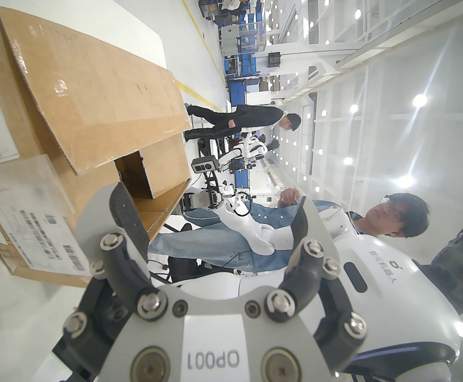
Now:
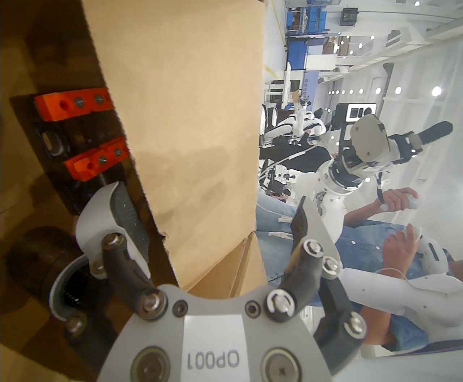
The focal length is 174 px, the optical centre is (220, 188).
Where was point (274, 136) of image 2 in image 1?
[227, 159]
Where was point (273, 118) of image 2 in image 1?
[225, 146]
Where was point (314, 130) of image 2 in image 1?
[258, 150]
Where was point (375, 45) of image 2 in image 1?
[300, 80]
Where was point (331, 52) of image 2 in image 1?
[266, 89]
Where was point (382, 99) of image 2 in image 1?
[313, 122]
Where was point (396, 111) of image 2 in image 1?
[325, 129]
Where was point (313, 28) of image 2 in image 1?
[246, 71]
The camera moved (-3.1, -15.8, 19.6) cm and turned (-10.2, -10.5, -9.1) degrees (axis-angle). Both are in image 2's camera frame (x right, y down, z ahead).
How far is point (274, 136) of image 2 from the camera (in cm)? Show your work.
Same point in image 1: (227, 159)
Lens distortion: small
Corrected for the turn = (227, 159) rotated by (10.2, 10.5, 9.1) degrees = (268, 129)
Shift in y = 129 - 136 = -7 px, too small to triangulate
Depth ≈ 316.0 cm
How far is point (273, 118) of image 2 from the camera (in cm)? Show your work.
Same point in image 1: (225, 146)
Lens distortion: small
Corrected for the turn = (225, 146) rotated by (10.2, 10.5, 9.1) degrees = (269, 114)
Shift in x = 269 - 273 = -4 px, too small to triangulate
Depth ≈ 434.5 cm
